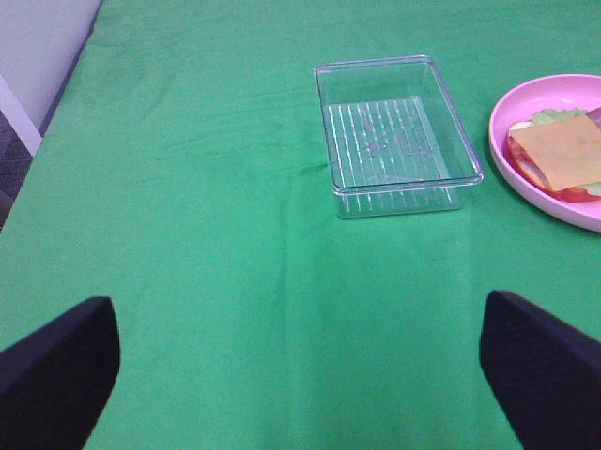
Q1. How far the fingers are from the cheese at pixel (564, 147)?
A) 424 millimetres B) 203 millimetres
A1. A

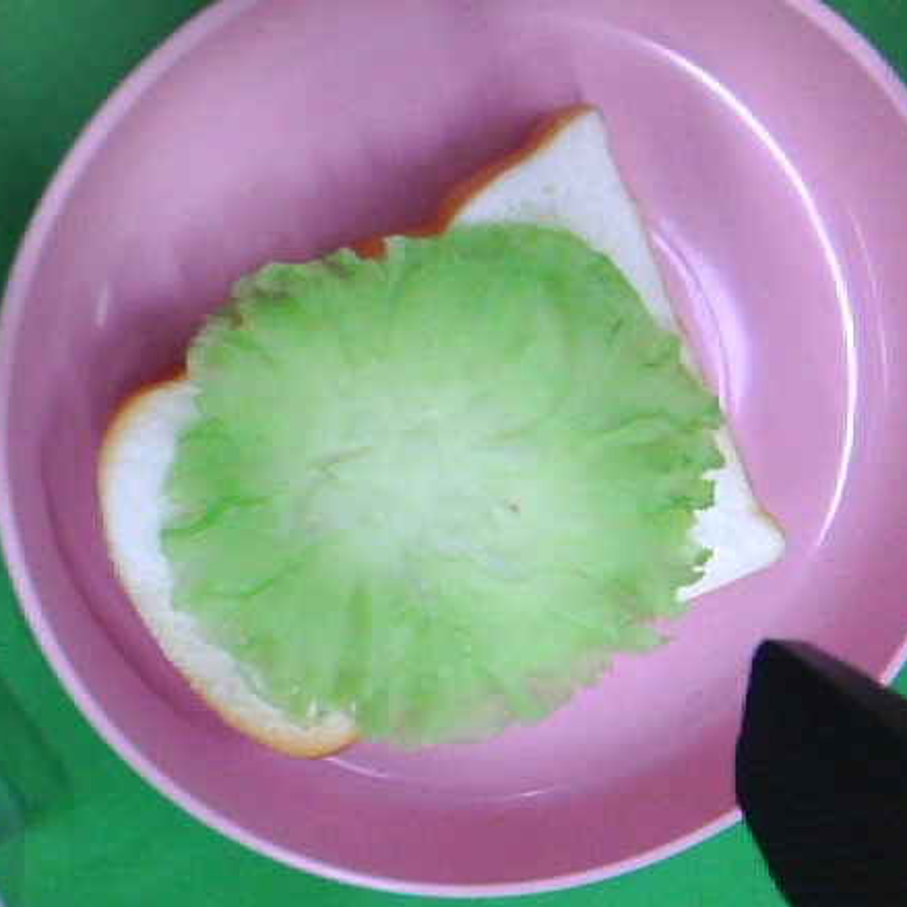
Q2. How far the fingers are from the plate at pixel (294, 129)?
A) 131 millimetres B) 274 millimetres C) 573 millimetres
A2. A

